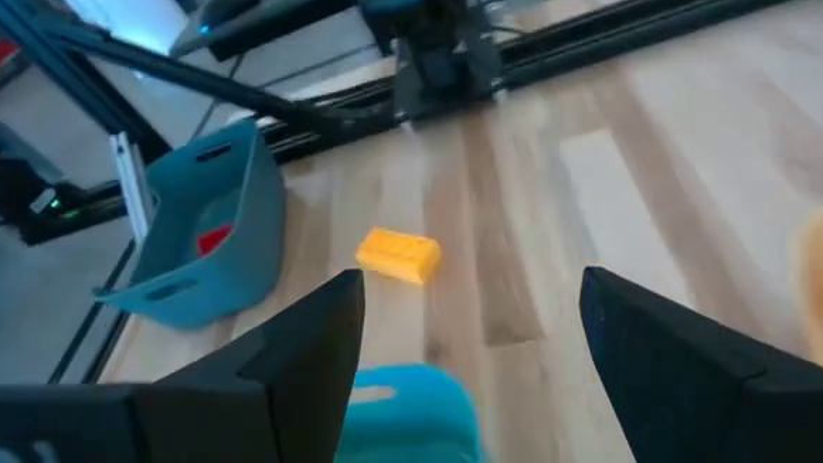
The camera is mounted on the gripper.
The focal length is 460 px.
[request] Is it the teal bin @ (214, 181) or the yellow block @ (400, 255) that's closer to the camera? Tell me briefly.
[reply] Closer: the yellow block
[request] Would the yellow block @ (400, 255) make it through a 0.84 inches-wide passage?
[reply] No.
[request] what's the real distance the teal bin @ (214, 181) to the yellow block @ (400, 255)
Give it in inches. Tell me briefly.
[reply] Around 11.4 inches.
